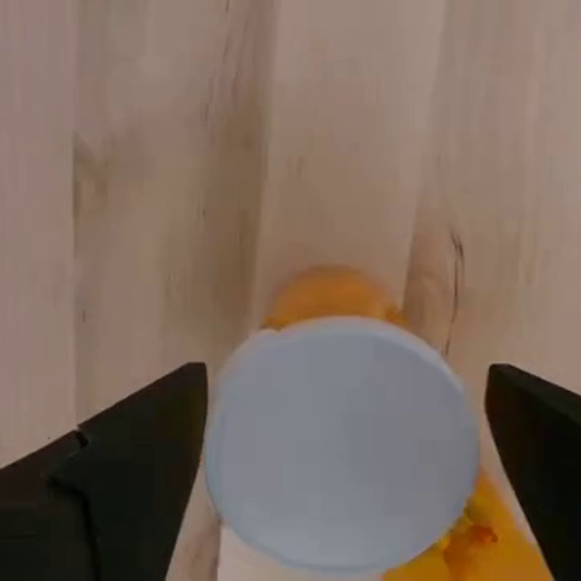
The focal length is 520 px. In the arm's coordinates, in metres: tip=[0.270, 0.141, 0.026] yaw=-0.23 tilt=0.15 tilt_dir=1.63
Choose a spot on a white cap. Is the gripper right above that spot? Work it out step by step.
White cap: pixel (342, 451)
Spot straight below the gripper: (355, 382)
Offset right in the picture ≈ -0.004 m
Offset up in the picture ≈ -0.001 m
Picture right, in the arm's axes = (cos(yaw), sin(yaw)) = (cos(-0.23), sin(-0.23)) = (0.974, -0.228)
Picture up, in the arm's axes = (-sin(yaw), cos(yaw)) = (0.228, 0.974)
Move = offset right * picture right + offset up * picture up = -0.004 * (0.974, -0.228) + (-0.001) * (0.228, 0.974) = (-0.004, 0.000) m
Target = tip + move = (0.270, 0.141) + (-0.004, 0.000) = (0.266, 0.141) m
Length of the move = sqrt((-0.004)^2 + 0.000^2) = 0.004 m
Lined up (within 0.02 m)? 0.004 < 0.02, so yes
